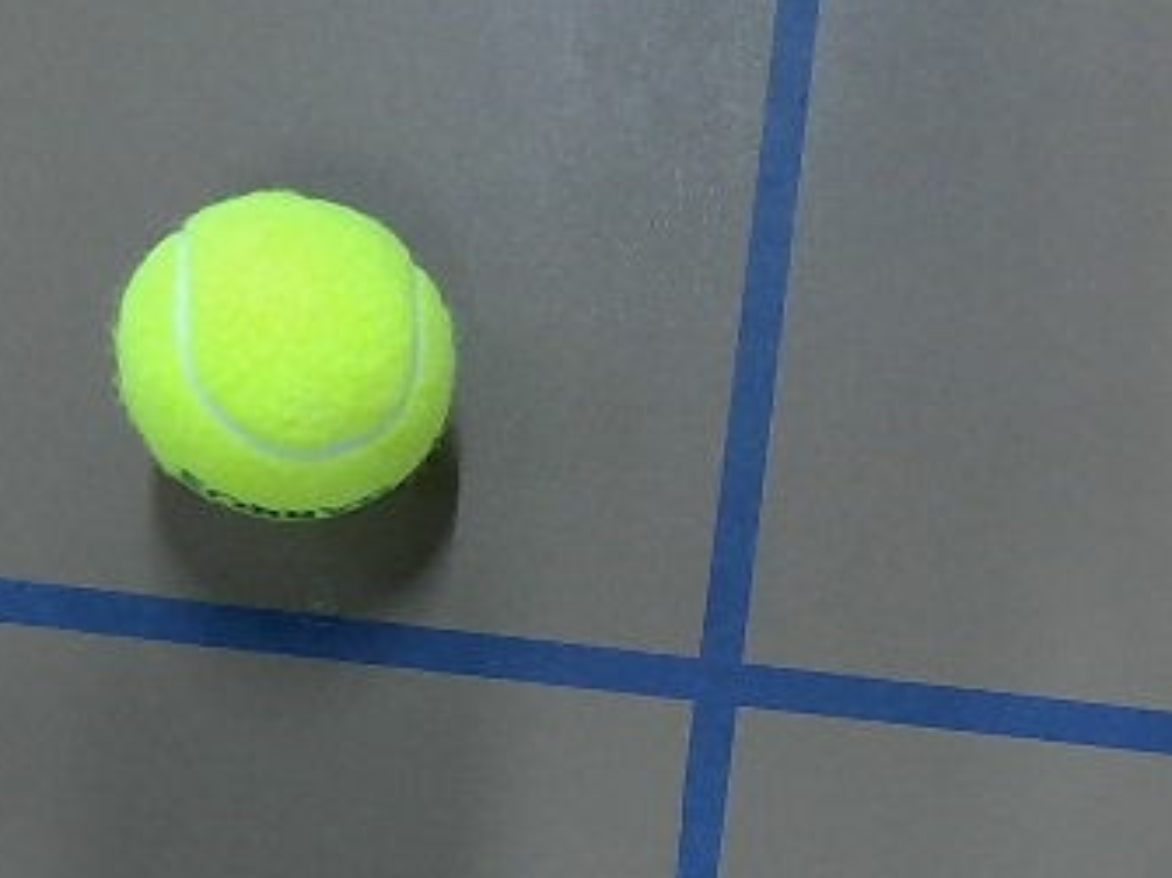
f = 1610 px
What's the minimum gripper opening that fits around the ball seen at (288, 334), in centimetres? 6.6 cm
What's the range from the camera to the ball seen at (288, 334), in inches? 12.3 in
